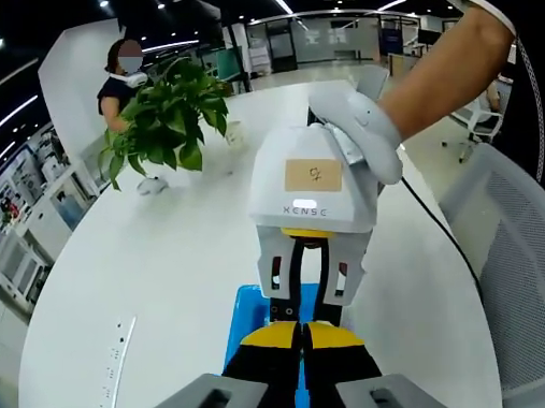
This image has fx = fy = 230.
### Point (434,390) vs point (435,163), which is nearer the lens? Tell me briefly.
Point (434,390) is closer to the camera.

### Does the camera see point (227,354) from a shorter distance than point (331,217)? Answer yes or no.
No.

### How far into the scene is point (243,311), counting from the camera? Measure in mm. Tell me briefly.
Roughly 262 mm.

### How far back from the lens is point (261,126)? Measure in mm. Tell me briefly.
Depth: 867 mm.

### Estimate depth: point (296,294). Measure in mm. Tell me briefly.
Point (296,294) sits about 168 mm away.

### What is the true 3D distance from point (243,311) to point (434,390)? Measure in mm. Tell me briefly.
roughly 266 mm

